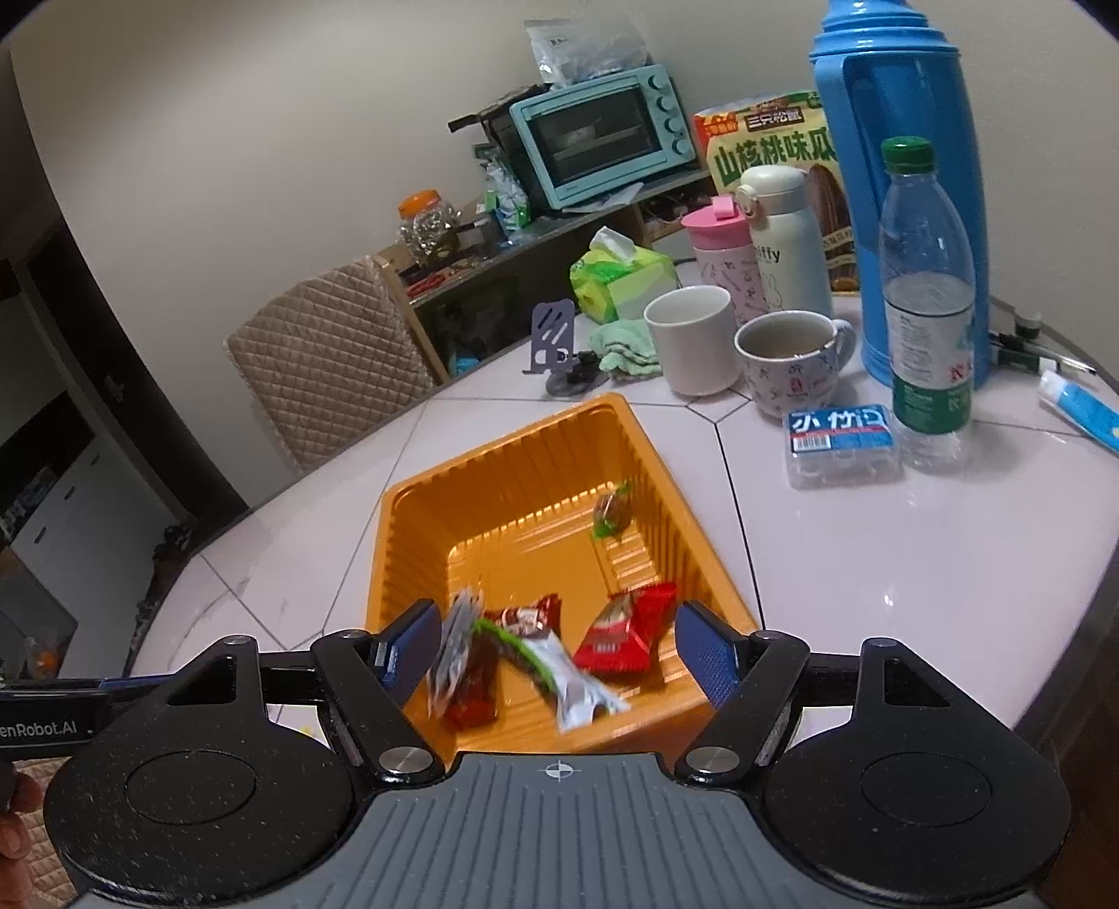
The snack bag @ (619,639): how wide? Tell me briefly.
Edge to edge, the snack bag @ (619,639) spans 3.7 cm.
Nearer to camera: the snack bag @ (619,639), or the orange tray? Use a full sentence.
In the depth comparison of the snack bag @ (619,639) and the orange tray, the closer one is the snack bag.
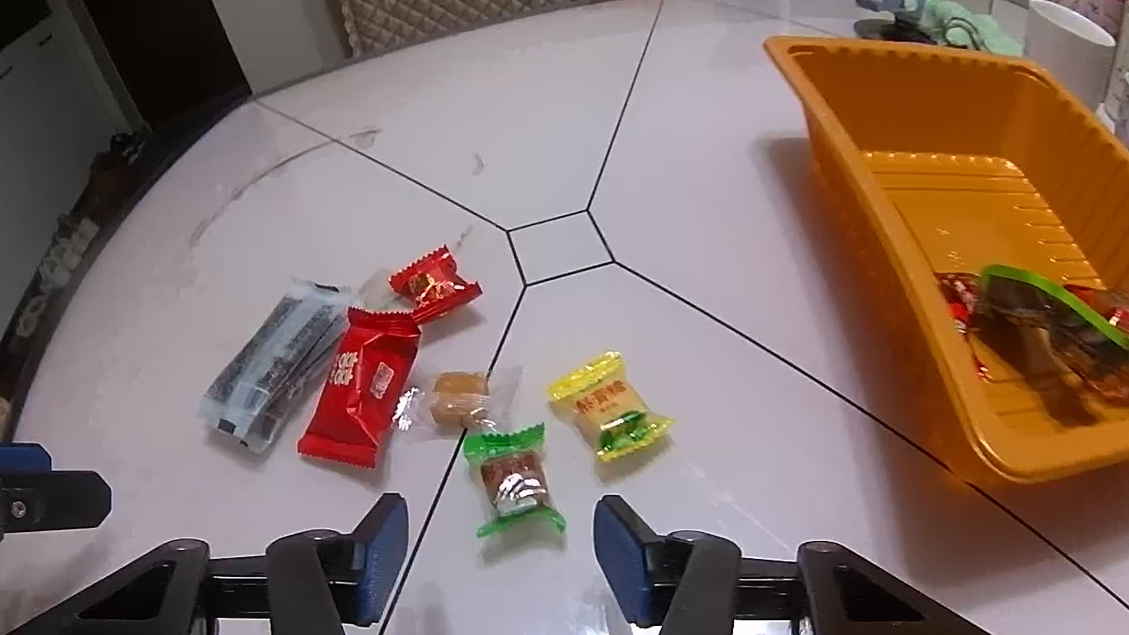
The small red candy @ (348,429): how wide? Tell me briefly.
Edge to edge, the small red candy @ (348,429) spans 3.1 cm.
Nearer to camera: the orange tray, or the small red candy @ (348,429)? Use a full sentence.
In the depth comparison of the orange tray and the small red candy @ (348,429), the closer one is the small red candy.
